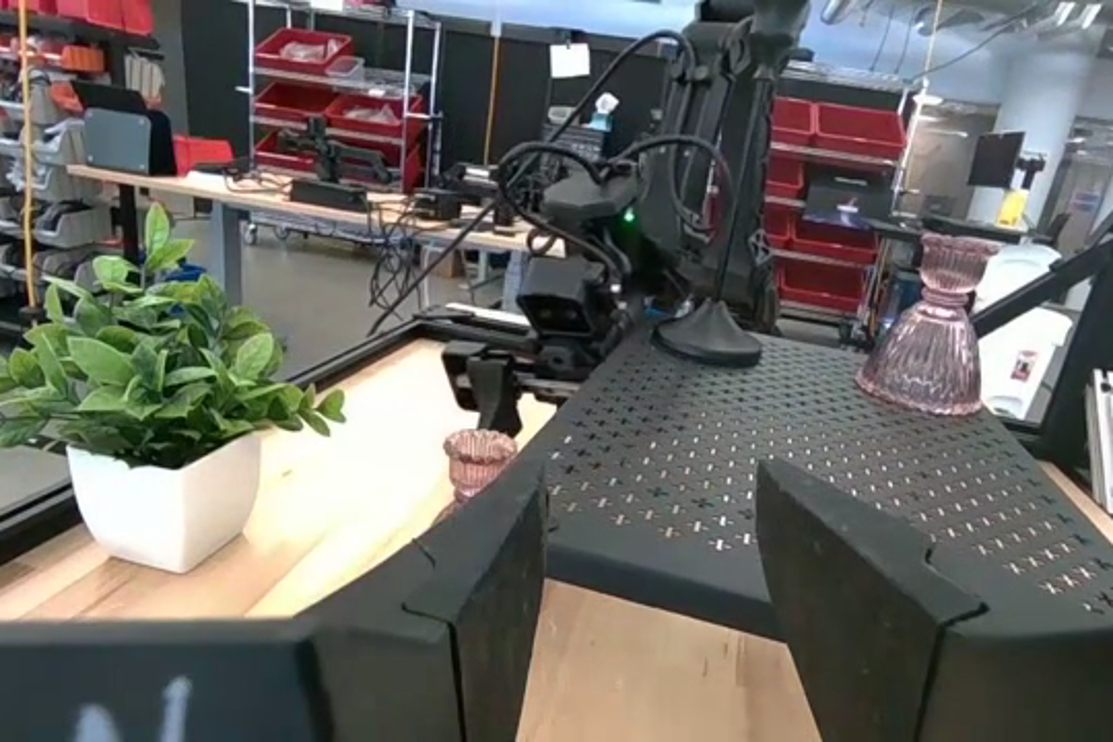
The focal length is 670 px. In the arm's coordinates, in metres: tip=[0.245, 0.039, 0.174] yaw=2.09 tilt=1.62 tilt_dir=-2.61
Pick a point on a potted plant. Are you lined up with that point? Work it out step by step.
Potted plant: pixel (139, 382)
Where the gripper would land, going straight down: below the picture
Error right in the picture ≈ -0.207 m
Error up in the picture ≈ 0.183 m
Picture right, in the arm's axes = (cos(yaw), sin(yaw)) = (cos(2.09), sin(2.09)) = (-0.496, 0.868)
Picture up, in the arm's axes = (-sin(yaw), cos(yaw)) = (-0.868, -0.496)
Move = error right × picture right + error up × picture up = -0.207 × (-0.496, 0.868) + 0.183 × (-0.868, -0.496) = (-0.056, -0.270) m
Goal = tip + move = (0.245, 0.039) + (-0.056, -0.270) = (0.189, -0.231) m
Distance to move = √((-0.056)² + (-0.270)²) = 0.276 m
Lined up (within 0.02 m)? 0.276 ≥ 0.02, so no
